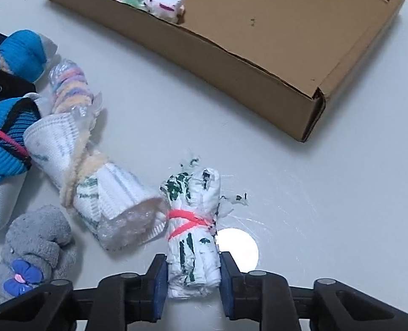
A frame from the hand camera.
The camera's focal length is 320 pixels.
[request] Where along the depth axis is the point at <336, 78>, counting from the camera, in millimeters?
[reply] It's roughly 154 millimeters from the lens.
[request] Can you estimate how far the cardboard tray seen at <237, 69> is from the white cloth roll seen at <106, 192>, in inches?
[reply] Roughly 4.0 inches.
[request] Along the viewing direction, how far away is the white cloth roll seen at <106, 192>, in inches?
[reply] 5.9 inches or so.
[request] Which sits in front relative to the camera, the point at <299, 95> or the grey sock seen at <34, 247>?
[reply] The grey sock seen at <34, 247>, by the look of it.
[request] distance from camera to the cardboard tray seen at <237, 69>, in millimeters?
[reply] Somewhere near 178 millimeters.
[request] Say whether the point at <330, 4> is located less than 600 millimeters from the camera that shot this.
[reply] Yes.
